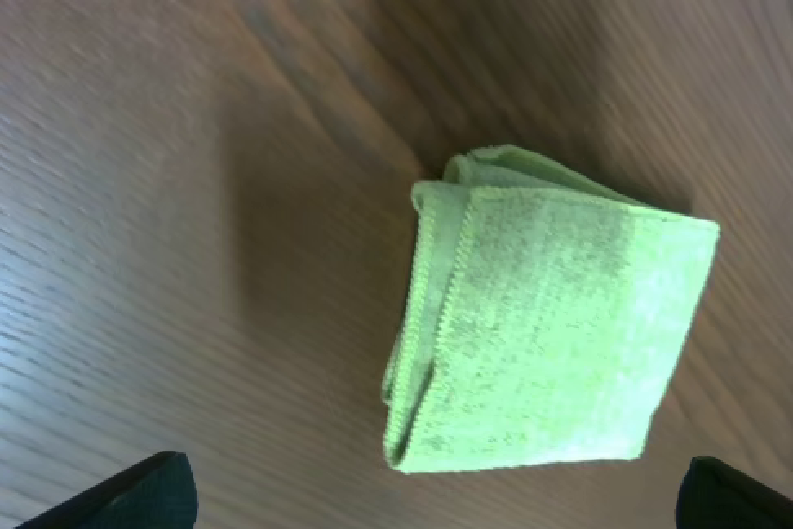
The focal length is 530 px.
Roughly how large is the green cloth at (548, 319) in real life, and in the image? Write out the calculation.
Real span ≈ 12.8 cm
Endpoints: (527, 464), (571, 172)
Span in pixels = sqrt((571 - 527)^2 + (464 - 172)^2) = 295 px
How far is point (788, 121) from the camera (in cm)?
31.0
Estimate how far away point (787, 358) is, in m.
0.358
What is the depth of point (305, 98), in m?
0.188
